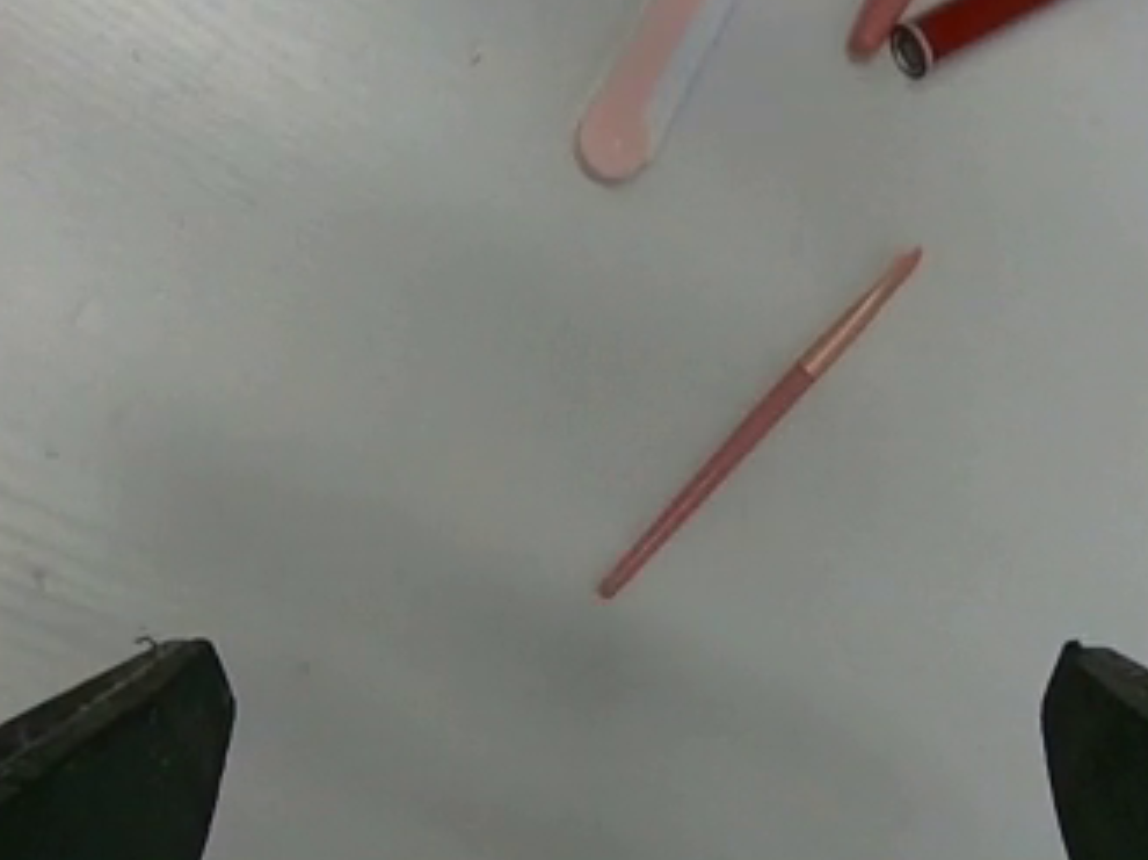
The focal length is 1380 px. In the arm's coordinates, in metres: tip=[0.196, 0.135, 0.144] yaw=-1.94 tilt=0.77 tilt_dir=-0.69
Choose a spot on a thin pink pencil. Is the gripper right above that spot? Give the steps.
Thin pink pencil: pixel (760, 423)
Where the gripper would land: (464, 503)
Error right in the picture ≈ 0.066 m
Error up in the picture ≈ 0.015 m
Picture right, in the arm's axes = (cos(yaw), sin(yaw)) = (cos(-1.94), sin(-1.94)) = (-0.361, -0.933)
Picture up, in the arm's axes = (-sin(yaw), cos(yaw)) = (0.933, -0.361)
Move = error right * picture right + error up * picture up = 0.066 * (-0.361, -0.933) + 0.015 * (0.933, -0.361) = (-0.010, -0.067) m
New position = tip + move = (0.196, 0.135) + (-0.010, -0.067) = (0.186, 0.068) m
Distance to move = sqrt((-0.010)^2 + (-0.067)^2) = 0.068 m
Lined up (within 0.02 m)? 0.068 >= 0.02, so no
